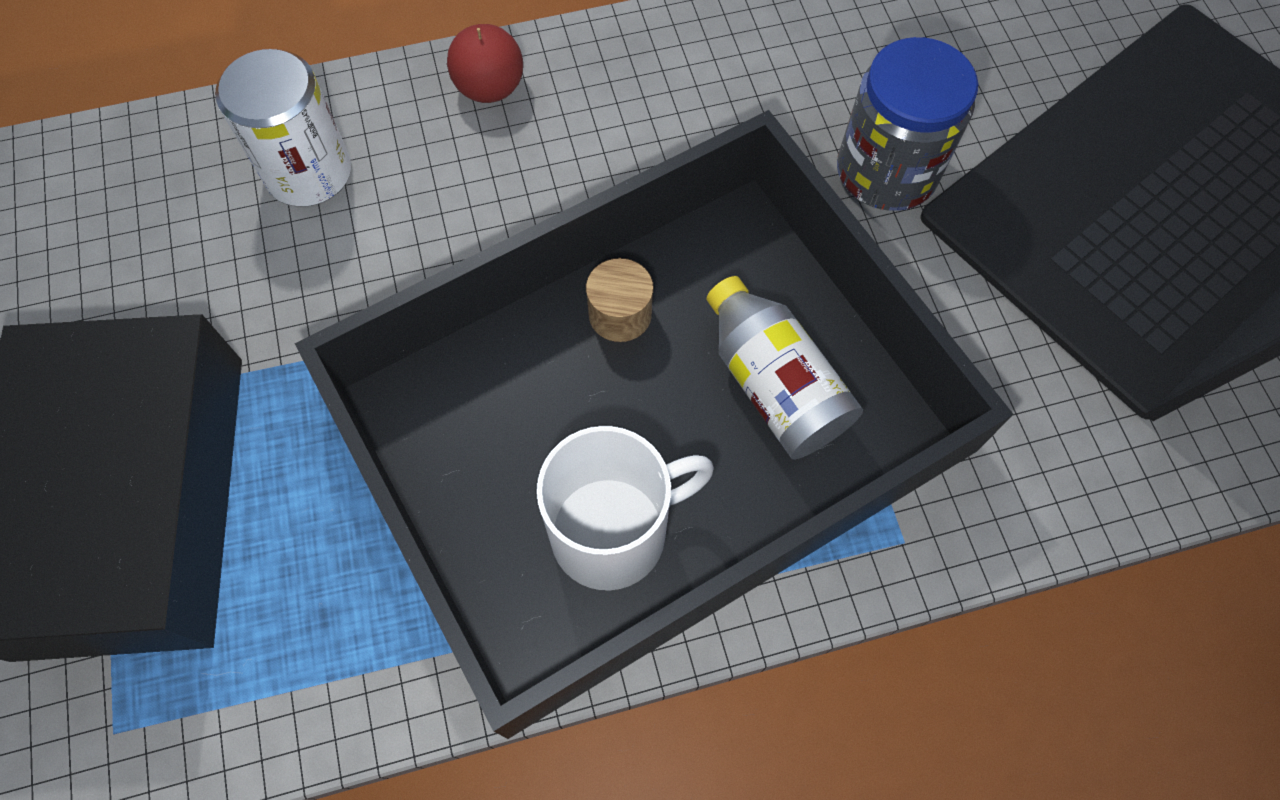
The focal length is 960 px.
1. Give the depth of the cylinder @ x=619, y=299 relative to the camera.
Its depth is about 72.5 cm.
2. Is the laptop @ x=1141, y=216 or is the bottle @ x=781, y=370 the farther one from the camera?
That's the laptop.
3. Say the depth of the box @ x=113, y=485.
Roughly 63.2 cm from the viewpoint.
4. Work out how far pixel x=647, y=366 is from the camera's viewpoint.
It's 75.0 cm away.
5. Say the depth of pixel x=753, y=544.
The depth is 69.6 cm.
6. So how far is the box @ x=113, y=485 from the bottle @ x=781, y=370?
About 45.4 cm.
